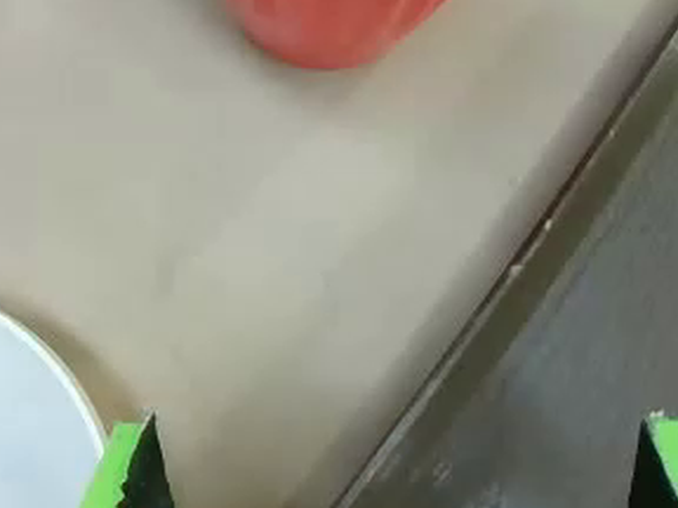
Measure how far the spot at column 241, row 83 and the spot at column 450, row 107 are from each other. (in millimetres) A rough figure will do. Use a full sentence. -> A straight line from the spot at column 241, row 83 to the spot at column 450, row 107 would be 65 mm long.
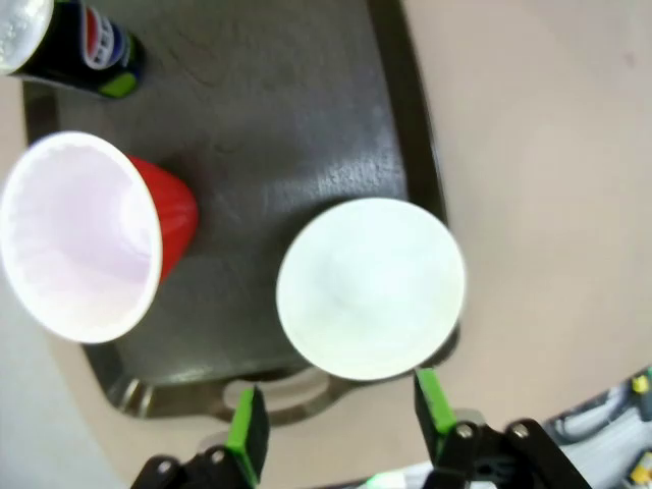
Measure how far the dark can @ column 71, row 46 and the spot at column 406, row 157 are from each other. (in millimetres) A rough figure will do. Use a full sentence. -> A straight line from the dark can @ column 71, row 46 to the spot at column 406, row 157 would be 218 mm long.
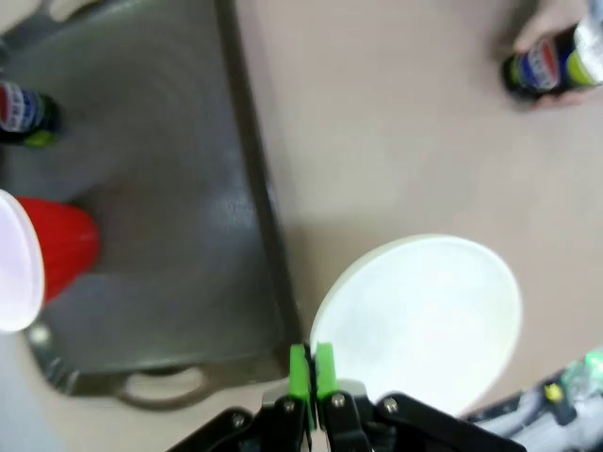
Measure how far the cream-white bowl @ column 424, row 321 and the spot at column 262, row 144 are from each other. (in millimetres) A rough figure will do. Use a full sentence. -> A straight line from the cream-white bowl @ column 424, row 321 to the spot at column 262, row 144 would be 162 mm long.
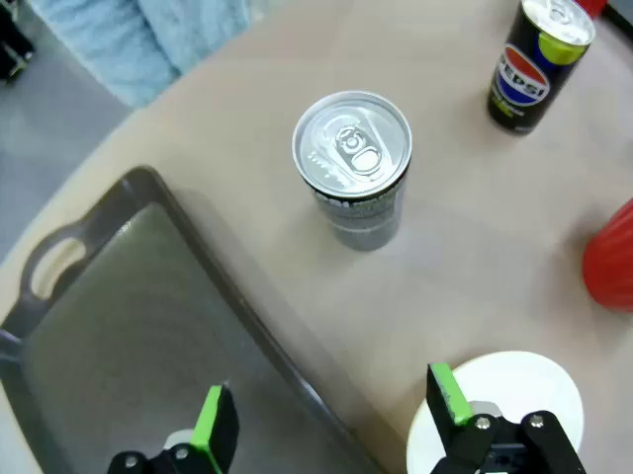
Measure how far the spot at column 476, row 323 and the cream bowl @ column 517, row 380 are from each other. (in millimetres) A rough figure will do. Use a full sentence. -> A straight line from the spot at column 476, row 323 to the cream bowl @ column 517, row 380 would be 60 mm long.
